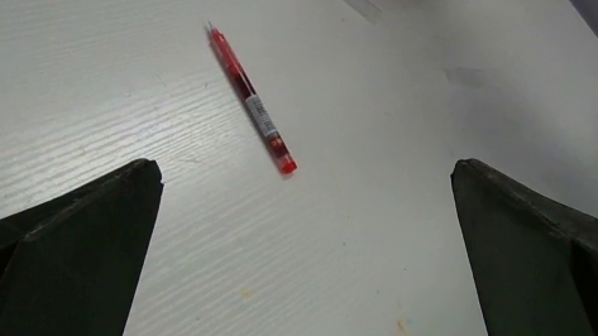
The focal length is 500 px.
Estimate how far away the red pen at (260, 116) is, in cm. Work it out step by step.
True size ≈ 12.4 cm
Endpoints: (209, 23), (291, 173)
Size in the image = √((291 - 209)² + (173 - 23)²) = 171 px
Distance = focal length · true size / size in the image = 500 · 12.4 / 171 = 36.3 cm
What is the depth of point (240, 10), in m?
0.376
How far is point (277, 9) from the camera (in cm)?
39.5
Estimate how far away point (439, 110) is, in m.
0.432
